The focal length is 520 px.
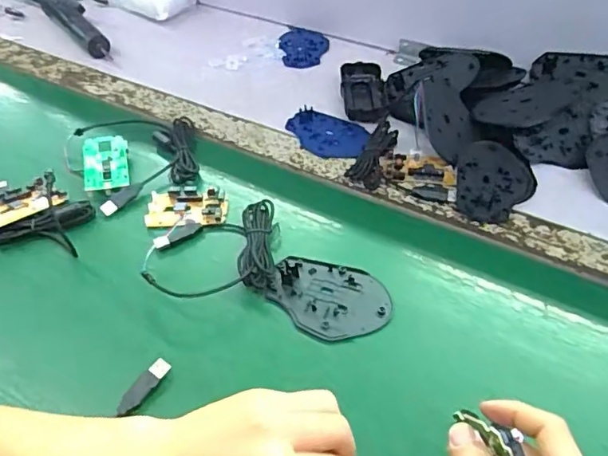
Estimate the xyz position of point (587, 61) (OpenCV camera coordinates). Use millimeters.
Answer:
(339, -199, 623)

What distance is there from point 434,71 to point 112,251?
42.9 cm

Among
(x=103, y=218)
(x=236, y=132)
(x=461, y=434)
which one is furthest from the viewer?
(x=236, y=132)

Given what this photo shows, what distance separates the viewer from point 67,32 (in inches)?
31.18

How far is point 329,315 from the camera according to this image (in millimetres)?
438

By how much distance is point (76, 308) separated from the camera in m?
0.46

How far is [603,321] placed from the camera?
1.396 ft

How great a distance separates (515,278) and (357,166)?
197 mm

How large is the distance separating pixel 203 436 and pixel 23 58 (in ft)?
2.28

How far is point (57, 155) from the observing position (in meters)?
0.68

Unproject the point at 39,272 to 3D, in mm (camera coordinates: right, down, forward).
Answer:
(-245, 41, 483)

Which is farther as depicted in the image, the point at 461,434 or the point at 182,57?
the point at 182,57

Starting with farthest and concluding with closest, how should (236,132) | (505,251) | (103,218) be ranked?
(236,132), (103,218), (505,251)

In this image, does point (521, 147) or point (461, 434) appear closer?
point (461, 434)

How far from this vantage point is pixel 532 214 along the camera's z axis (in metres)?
0.51

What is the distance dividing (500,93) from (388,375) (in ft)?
1.25

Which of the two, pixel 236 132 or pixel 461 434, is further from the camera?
pixel 236 132

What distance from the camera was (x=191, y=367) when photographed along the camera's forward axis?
411 mm

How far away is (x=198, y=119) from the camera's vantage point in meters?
0.64

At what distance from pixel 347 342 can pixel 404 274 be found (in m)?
0.09

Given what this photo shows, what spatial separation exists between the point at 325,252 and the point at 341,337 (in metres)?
0.09

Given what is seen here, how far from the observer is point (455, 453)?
28.6cm

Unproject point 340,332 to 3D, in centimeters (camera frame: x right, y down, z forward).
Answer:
(3.0, 8.6, 42.7)
